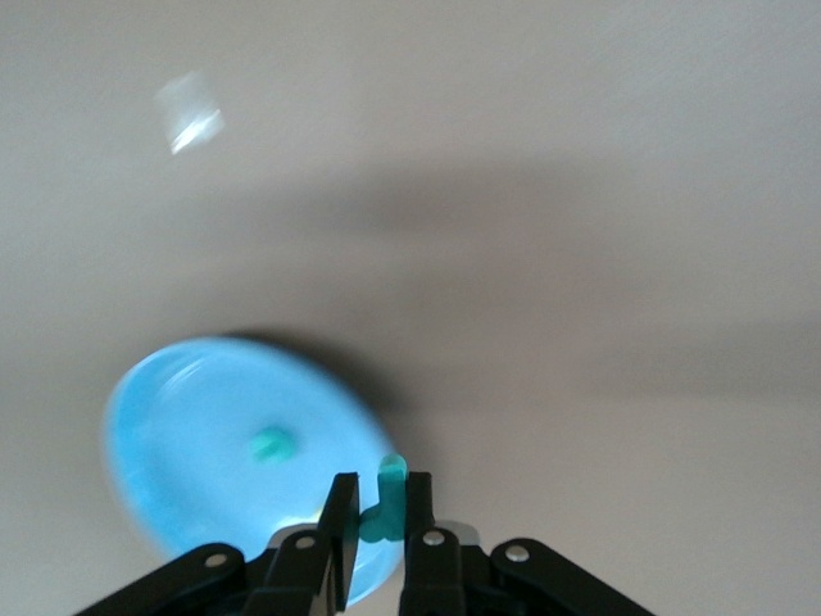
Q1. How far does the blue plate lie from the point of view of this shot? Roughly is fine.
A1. 12 inches

